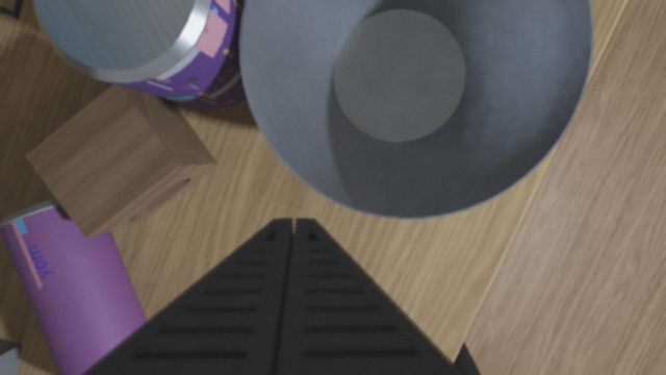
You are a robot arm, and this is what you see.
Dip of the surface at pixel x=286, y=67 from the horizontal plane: 62 degrees
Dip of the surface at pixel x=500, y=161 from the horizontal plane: 67 degrees
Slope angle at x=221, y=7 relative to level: 90 degrees
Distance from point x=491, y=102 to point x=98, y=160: 21 centimetres
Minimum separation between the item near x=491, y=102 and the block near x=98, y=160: 5 centimetres
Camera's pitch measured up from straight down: 6 degrees
